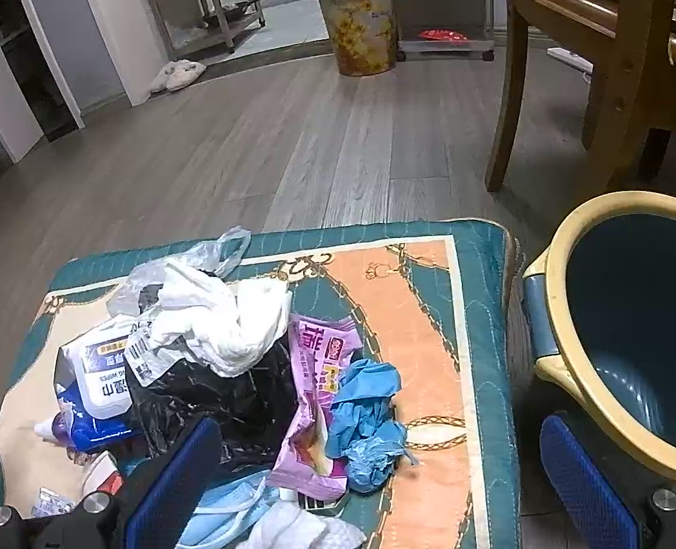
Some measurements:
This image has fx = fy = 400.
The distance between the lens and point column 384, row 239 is 0.336m.
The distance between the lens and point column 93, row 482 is 0.214m.
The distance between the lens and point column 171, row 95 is 1.532m.
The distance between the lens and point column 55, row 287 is 0.412m.
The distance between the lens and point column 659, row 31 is 0.175m.
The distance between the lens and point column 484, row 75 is 1.067m.
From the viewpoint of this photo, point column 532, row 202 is 0.664m away.
